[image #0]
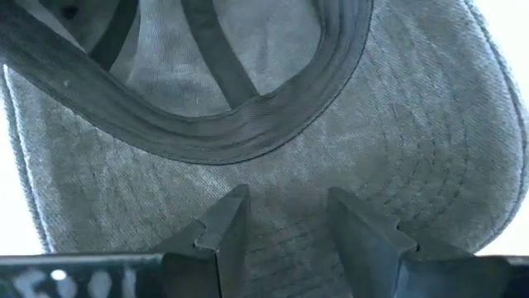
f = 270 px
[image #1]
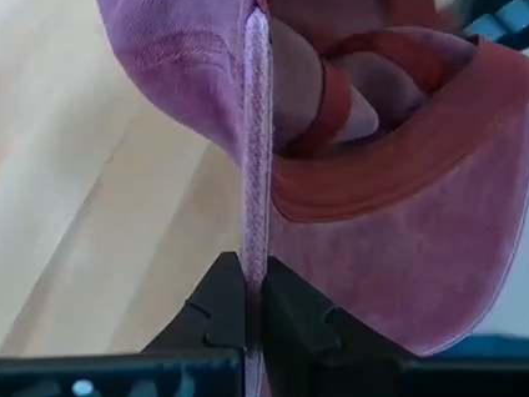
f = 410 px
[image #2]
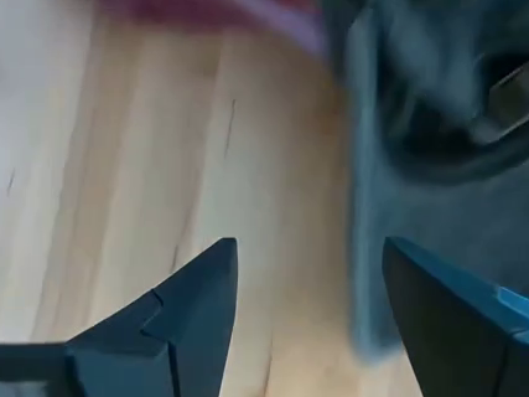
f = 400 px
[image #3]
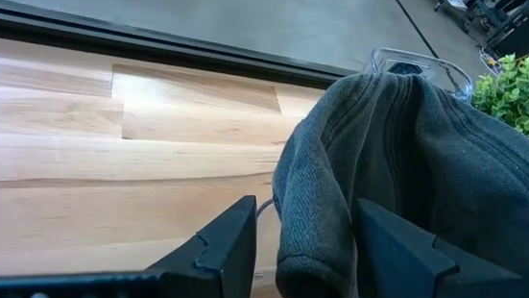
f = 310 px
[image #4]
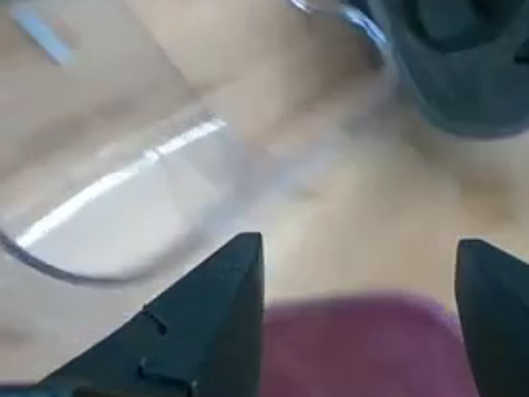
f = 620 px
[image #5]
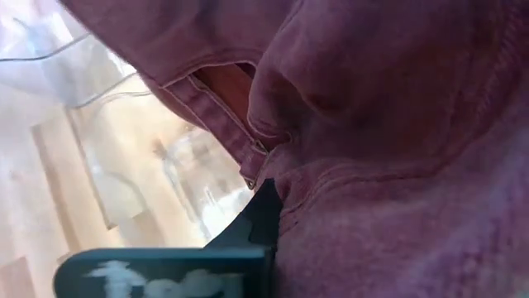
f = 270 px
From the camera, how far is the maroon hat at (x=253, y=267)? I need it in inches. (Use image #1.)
The distance between the camera and the maroon hat at (x=253, y=267) comes out to 3.5 inches.

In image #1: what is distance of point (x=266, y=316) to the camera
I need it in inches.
Point (x=266, y=316) is at a depth of 3.4 inches.

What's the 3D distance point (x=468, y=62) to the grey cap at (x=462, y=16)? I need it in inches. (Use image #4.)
The 3D distance between point (x=468, y=62) and the grey cap at (x=462, y=16) comes to 1.2 inches.

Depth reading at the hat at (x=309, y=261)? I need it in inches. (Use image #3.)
From the lens, the hat at (x=309, y=261) is about 3.7 inches away.

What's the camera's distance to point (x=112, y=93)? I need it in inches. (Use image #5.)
Seen from the camera, point (x=112, y=93) lies at a depth of 12.7 inches.

